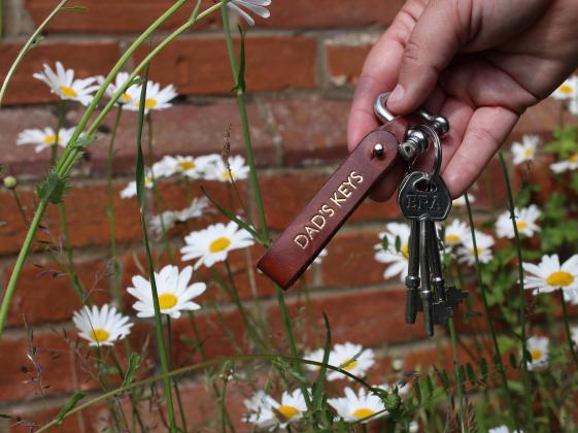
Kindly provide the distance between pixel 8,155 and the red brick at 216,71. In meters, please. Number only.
0.23

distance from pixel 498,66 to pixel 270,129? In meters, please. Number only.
0.41

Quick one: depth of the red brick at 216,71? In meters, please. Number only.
1.41

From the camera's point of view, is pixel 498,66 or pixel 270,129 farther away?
pixel 270,129

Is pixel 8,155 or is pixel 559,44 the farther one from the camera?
pixel 8,155

